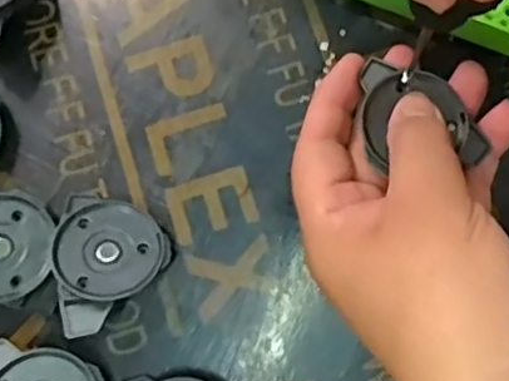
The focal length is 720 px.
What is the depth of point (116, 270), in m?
0.283
